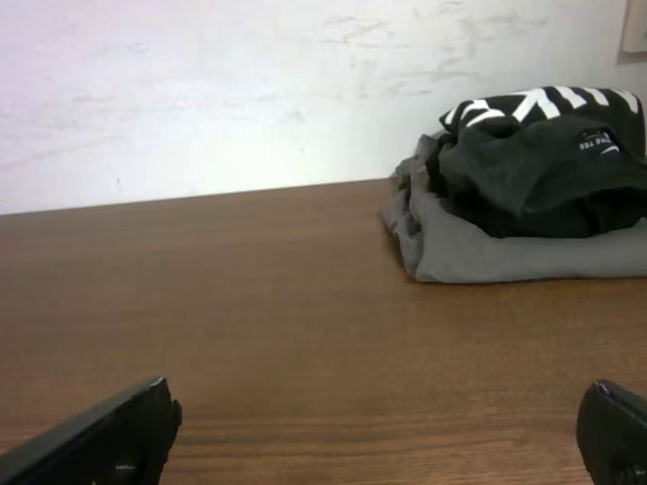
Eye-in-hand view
> Where does the grey garment at (450, 253) sit laterally compared with the fingertips, in cm? Number only. Count right as positive.
6.4
> Where does the black garment at (543, 177) sit laterally compared with the fingertips, in cm? Number only. Count right as positive.
14.7
> How far forward, along the gripper's axis, is the black garment at (543, 177) from the tips of the jaws, in cm? Number only.
30.7
